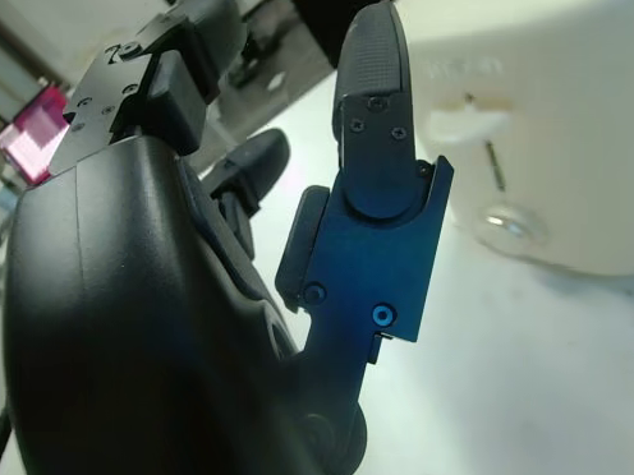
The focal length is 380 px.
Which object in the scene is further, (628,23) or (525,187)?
(525,187)

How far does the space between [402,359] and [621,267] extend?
0.390ft

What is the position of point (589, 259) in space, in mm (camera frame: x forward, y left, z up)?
(193, -134, -11)

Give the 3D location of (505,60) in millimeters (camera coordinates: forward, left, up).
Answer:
(139, -67, 63)

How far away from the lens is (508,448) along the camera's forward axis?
0.586 feet

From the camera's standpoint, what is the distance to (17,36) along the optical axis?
2.774 meters

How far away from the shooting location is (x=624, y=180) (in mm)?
156

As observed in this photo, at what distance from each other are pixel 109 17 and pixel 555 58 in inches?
136.95

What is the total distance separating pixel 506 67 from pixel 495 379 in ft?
0.484

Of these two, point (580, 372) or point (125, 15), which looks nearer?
point (580, 372)

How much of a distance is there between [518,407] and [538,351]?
0.030m

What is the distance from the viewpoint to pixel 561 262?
8.09 inches

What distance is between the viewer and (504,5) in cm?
13.9

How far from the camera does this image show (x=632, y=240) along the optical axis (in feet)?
0.581

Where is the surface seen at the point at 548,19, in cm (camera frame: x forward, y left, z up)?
(12.5, -7.5, 7.0)

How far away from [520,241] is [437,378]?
85mm

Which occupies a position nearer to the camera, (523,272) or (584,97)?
(584,97)

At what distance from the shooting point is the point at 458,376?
0.207 meters

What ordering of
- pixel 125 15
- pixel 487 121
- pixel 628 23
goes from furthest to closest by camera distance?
pixel 125 15
pixel 487 121
pixel 628 23

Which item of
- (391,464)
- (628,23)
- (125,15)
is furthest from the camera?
(125,15)

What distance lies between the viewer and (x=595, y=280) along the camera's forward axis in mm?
203

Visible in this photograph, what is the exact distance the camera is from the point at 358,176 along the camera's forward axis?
89 mm

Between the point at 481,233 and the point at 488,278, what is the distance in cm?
2.8
